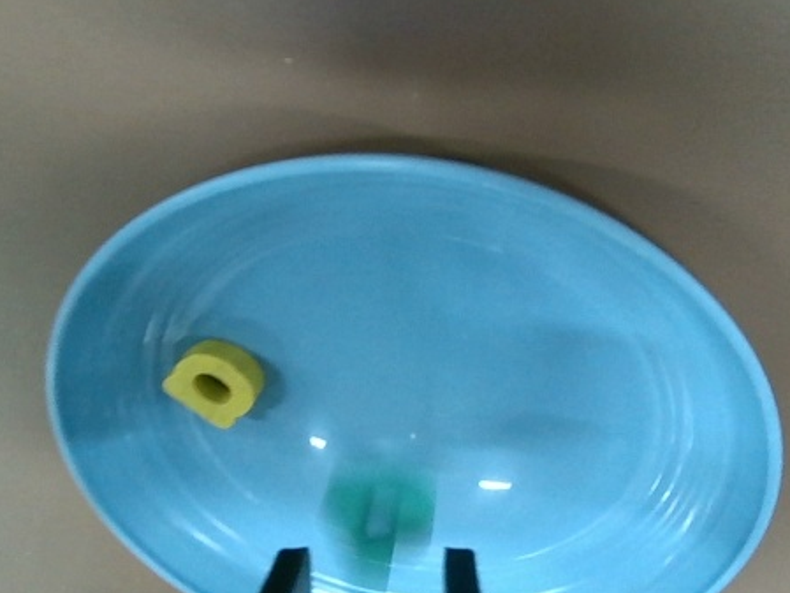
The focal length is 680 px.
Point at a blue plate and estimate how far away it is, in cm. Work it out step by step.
Pixel: (588, 342)
Edge pixels: (48, 350), (779, 479)
Size in pixels = √((779 - 48)² + (479 - 350)²) = 742 px
Real size ≈ 18.7 cm
Distance from the camera = focal length · real size / size in pixels = 680 · 18.7 / 742 = 17.1 cm
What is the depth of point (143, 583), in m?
0.28
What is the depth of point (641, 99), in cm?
14.4
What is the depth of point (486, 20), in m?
0.14
